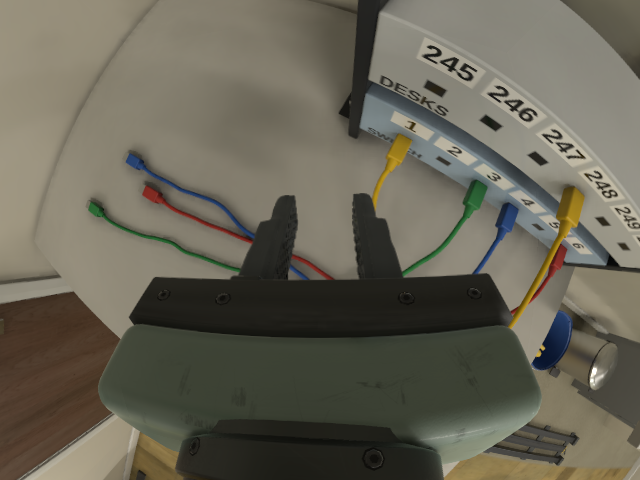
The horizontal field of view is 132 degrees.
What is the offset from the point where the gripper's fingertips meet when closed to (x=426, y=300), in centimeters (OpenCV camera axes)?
(2.6, 3.4, -9.4)

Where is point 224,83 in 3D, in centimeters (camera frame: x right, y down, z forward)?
(-12.6, -20.7, 31.1)

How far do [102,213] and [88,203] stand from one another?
0.131ft

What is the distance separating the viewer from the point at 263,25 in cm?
31.0

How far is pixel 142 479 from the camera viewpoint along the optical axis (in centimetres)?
121.0

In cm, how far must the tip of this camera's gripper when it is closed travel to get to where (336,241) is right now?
13.9

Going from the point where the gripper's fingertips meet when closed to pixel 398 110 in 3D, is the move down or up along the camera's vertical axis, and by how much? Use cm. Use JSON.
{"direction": "up", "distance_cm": 8.3}

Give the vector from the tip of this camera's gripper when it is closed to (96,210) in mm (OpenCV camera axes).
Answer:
(-327, -24, 146)

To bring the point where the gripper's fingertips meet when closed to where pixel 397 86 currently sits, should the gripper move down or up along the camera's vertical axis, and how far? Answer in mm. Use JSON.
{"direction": "up", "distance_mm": 86}

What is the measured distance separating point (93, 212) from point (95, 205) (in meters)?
0.011

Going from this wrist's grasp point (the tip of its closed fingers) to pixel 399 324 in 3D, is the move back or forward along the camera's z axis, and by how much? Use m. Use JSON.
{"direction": "back", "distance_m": 0.099}

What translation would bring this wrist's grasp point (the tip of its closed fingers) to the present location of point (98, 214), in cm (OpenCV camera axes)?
(-32.4, -1.9, 14.8)

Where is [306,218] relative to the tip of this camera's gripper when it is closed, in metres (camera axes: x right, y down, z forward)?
(-0.018, -0.005, 0.139)

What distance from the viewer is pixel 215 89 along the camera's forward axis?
1.024ft

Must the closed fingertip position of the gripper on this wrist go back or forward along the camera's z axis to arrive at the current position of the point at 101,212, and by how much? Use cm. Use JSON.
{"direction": "forward", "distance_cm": 14.9}

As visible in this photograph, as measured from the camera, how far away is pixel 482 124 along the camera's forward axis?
14.9 centimetres

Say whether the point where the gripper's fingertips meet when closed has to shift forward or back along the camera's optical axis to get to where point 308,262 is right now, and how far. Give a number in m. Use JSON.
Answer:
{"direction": "forward", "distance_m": 0.134}

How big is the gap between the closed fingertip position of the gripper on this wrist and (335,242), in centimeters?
13.9

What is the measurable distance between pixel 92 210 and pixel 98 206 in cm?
1.3

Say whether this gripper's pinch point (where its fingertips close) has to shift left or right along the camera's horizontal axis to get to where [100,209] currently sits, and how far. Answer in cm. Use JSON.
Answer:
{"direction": "left", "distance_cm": 32.2}
